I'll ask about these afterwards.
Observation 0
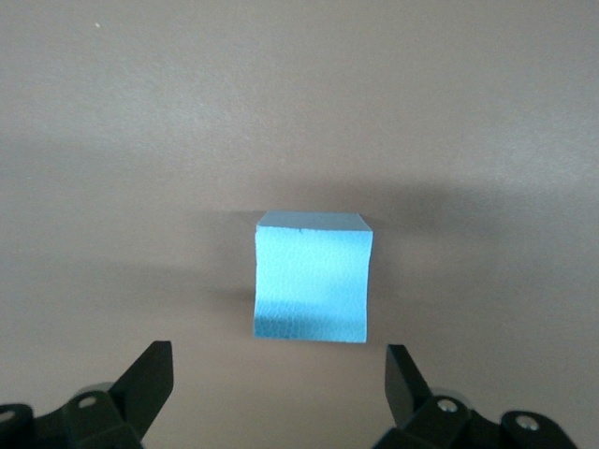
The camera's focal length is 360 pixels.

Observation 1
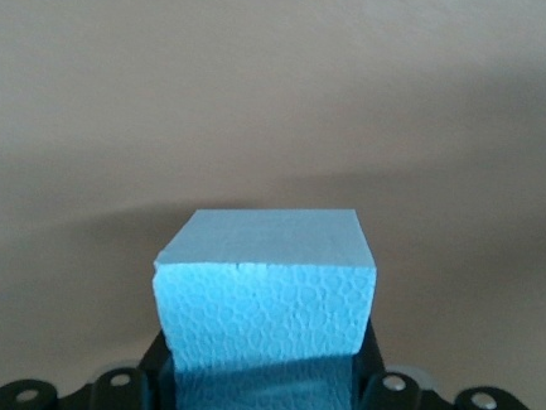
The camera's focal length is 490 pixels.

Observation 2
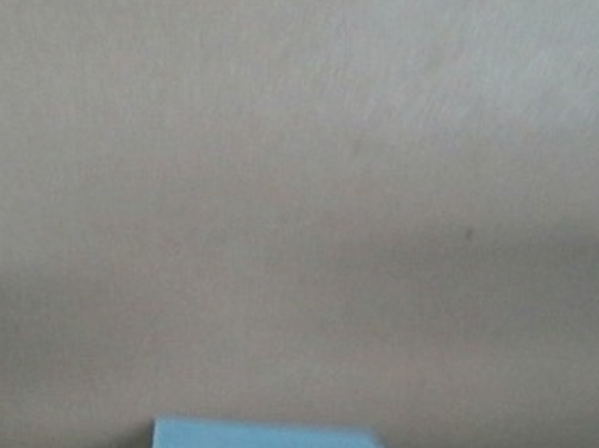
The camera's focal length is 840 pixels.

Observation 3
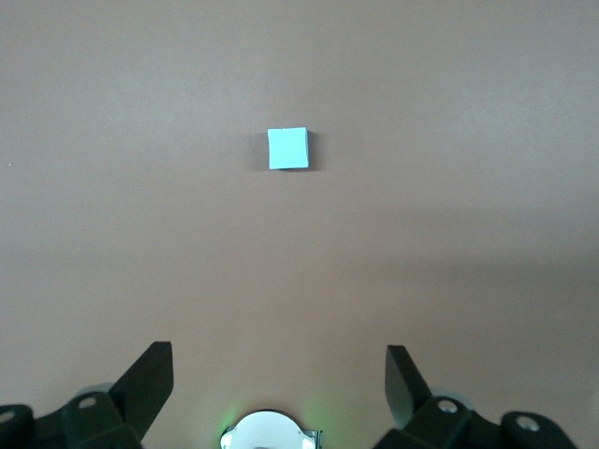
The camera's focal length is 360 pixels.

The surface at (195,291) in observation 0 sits 25.0 cm from the camera.
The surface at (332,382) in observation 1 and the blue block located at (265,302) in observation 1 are 2.9 cm apart.
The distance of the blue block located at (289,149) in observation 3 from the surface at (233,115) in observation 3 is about 12.2 cm.
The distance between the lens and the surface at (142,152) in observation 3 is 62.1 cm.
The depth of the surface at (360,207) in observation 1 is 28.2 cm.
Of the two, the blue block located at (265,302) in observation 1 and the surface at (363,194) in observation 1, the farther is the surface at (363,194) in observation 1.
